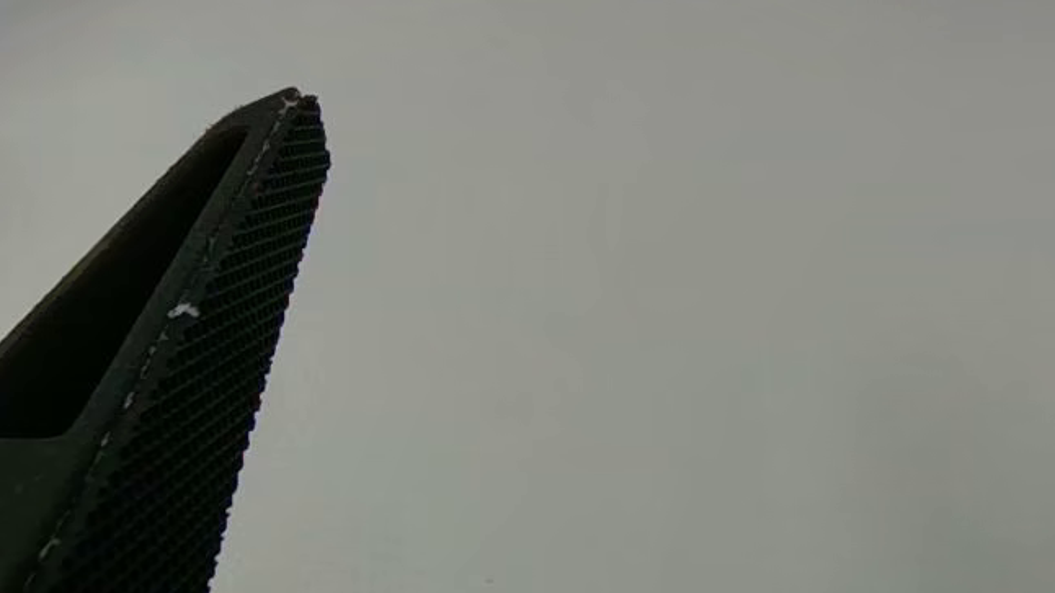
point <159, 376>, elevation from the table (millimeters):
149
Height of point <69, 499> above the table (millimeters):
152
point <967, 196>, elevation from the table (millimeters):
0
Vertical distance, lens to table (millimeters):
213
